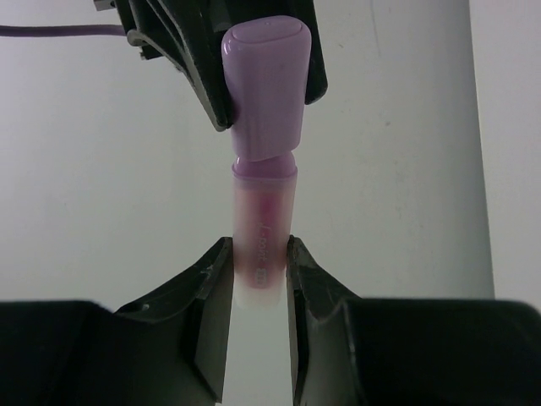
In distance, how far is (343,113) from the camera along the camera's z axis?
633 mm

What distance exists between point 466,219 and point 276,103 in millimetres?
628

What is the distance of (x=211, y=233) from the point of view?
662mm

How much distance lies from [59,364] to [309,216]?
626 mm

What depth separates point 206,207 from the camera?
0.661 m

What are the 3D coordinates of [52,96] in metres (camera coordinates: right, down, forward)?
(-0.473, -0.239, 0.702)

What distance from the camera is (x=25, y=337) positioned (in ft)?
0.105

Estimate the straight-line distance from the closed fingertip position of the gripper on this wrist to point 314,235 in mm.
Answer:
512

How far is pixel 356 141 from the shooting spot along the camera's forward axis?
63.4 centimetres

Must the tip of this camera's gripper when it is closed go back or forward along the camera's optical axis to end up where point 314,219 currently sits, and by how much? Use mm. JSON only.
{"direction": "forward", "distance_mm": 502}

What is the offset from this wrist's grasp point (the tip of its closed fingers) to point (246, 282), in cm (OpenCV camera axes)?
(-0.5, 1.6, -0.9)

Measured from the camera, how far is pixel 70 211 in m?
0.707

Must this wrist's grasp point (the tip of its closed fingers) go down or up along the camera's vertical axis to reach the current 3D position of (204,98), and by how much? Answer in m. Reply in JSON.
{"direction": "up", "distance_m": 0.048}

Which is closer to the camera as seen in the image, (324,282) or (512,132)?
(324,282)

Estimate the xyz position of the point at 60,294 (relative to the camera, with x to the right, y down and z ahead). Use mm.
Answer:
(-467, 192, 719)

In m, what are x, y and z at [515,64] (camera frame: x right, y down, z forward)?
(0.305, -0.179, 0.411)

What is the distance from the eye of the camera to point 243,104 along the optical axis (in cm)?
9.4

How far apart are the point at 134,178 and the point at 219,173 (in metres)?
0.181

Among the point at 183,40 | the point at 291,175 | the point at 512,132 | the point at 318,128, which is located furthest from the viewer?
the point at 318,128

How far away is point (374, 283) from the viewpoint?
0.642 metres

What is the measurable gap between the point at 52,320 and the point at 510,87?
0.542 m

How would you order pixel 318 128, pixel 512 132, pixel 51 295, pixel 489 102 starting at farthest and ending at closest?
pixel 51 295
pixel 318 128
pixel 489 102
pixel 512 132

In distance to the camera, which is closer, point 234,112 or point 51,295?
point 234,112

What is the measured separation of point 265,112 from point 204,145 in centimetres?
58.3

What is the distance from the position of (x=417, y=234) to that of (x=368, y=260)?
0.103 m

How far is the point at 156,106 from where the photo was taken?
667 millimetres

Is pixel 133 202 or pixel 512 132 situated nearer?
pixel 512 132
